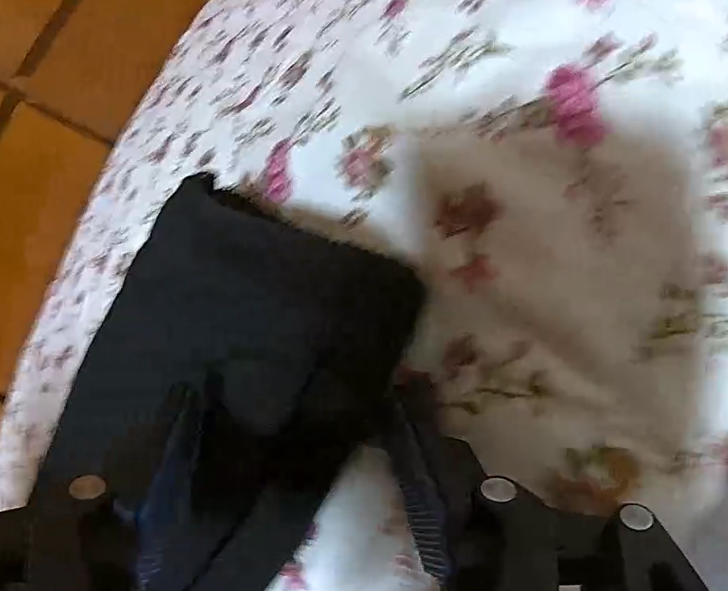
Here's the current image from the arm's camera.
depth of the sheet @ (567,30)
Answer 'N/A' if you can't see it.
Answer:
12.8 cm.
